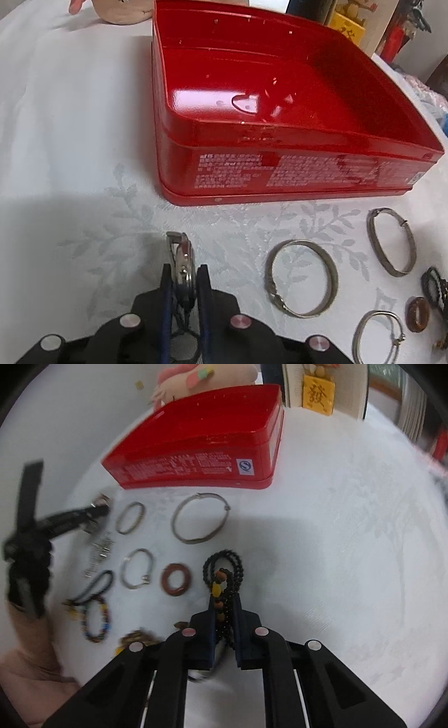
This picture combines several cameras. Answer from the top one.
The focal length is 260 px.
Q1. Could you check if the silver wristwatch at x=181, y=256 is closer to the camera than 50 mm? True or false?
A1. false

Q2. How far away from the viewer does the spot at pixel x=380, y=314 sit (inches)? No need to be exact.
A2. roughly 6 in

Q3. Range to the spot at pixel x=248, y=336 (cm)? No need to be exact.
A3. roughly 7 cm

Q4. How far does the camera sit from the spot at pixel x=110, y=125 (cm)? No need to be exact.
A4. roughly 18 cm

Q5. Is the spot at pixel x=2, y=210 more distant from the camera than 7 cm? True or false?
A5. true

